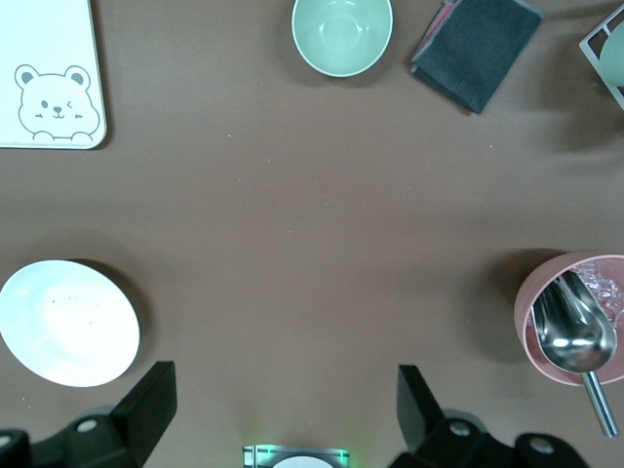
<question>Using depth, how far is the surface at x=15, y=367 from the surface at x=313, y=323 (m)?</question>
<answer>0.536m.</answer>
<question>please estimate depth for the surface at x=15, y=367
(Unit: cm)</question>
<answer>66.1cm.</answer>
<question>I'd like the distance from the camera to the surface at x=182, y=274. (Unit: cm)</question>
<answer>60.2cm.</answer>
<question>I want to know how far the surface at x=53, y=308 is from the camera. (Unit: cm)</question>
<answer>61.6cm.</answer>
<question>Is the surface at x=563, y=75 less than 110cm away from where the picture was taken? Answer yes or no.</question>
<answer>Yes.</answer>
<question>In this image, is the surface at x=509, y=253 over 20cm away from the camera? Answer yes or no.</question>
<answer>Yes.</answer>
